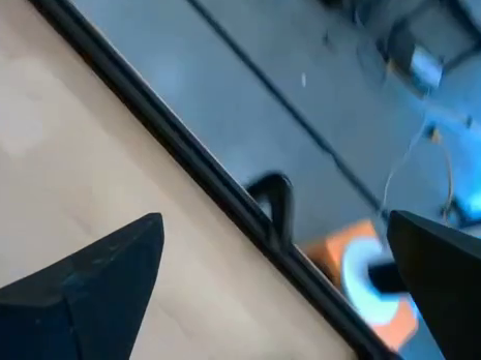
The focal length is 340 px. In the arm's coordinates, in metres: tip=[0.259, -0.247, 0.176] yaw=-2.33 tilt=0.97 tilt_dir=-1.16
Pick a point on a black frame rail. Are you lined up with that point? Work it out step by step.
Black frame rail: pixel (111, 66)
Spot straight below the gripper: (131, 305)
Error right in the image ≈ -0.056 m
Error up in the image ≈ 0.200 m
Image right, in the arm's axes = (cos(yaw), sin(yaw)) = (cos(-2.33), sin(-2.33)) = (-0.688, -0.725)
Image up, in the arm's axes = (-sin(yaw), cos(yaw)) = (0.725, -0.688)
Move = error right × image right + error up × image up = -0.056 × (-0.688, -0.725) + 0.200 × (0.725, -0.688) = (0.184, -0.097) m
New position = tip + move = (0.259, -0.247) + (0.184, -0.097) = (0.443, -0.344) m
Distance to move = √(0.184² + (-0.097)²) = 0.208 m
Lined up (within 0.02 m)? 0.208 ≥ 0.02, so no
